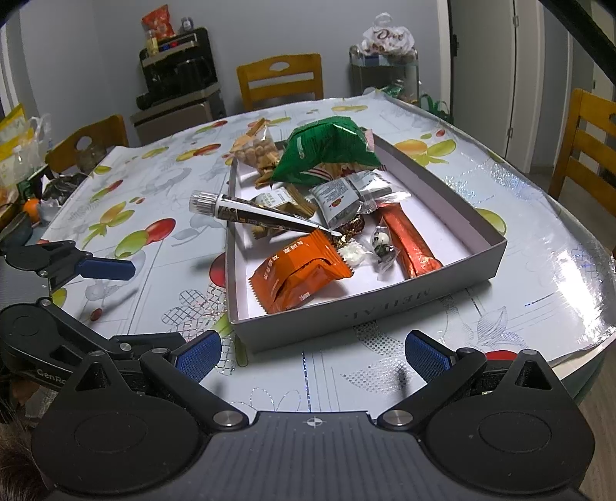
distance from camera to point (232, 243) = 24.1 centimeters
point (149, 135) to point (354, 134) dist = 127.3 centimeters
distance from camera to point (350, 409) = 14.9 centimeters
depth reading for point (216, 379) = 17.3 centimeters
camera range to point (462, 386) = 6.6 centimeters
